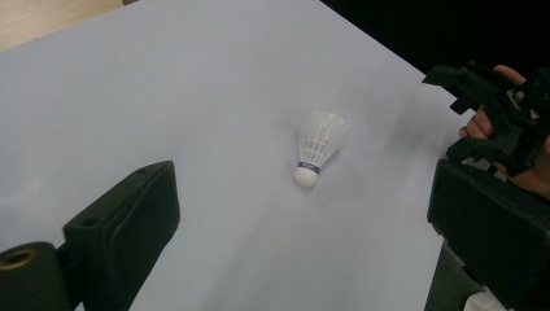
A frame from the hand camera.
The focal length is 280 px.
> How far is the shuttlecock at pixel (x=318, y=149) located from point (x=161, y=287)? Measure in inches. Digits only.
7.6
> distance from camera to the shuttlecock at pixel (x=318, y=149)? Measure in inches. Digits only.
11.8
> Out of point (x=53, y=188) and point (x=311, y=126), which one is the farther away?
point (x=311, y=126)
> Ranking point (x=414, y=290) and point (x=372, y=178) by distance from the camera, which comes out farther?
point (x=372, y=178)
